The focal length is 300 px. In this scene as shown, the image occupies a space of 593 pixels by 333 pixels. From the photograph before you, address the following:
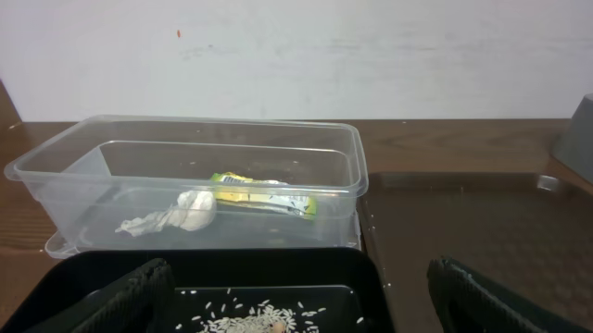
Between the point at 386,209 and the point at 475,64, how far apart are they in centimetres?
38.5

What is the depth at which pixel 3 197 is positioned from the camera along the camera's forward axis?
1.288ft

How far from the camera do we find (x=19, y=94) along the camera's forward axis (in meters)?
0.560

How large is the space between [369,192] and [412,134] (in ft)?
0.708

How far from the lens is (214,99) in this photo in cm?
57.7

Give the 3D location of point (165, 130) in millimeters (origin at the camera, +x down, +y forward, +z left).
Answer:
(-45, 369, 165)

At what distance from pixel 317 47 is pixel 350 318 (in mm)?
446

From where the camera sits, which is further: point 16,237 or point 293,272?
point 16,237

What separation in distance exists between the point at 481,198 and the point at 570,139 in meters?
0.209

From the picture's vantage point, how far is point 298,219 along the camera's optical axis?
0.263 metres

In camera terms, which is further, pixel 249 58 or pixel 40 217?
pixel 249 58

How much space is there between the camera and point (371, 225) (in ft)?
1.135

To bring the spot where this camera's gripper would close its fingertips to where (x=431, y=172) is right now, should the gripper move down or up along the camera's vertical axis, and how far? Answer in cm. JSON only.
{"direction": "up", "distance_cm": 2.6}

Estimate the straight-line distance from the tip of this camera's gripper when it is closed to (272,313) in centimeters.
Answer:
18.4

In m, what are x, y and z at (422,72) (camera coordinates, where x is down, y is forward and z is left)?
(-0.179, 0.567, -0.234)

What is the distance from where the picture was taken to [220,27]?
20.23 inches

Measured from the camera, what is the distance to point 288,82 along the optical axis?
0.567 m

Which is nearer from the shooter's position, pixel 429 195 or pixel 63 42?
pixel 429 195

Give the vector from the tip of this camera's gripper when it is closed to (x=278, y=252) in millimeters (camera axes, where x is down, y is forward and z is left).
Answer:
(42, 171, 17)

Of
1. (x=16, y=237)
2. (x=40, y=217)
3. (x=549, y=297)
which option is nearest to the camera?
(x=549, y=297)

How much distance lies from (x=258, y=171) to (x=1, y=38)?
52.3 cm

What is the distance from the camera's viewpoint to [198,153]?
38.2 cm

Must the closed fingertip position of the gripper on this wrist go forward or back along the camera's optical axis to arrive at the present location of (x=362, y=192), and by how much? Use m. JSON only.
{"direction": "forward", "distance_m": 0.146}

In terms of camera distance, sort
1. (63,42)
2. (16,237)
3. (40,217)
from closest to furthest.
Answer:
(16,237) < (40,217) < (63,42)

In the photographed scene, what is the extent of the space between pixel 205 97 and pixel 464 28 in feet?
1.607

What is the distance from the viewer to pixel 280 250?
0.266m

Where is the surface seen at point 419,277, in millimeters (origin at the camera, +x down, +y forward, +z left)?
(105, 286, -115)
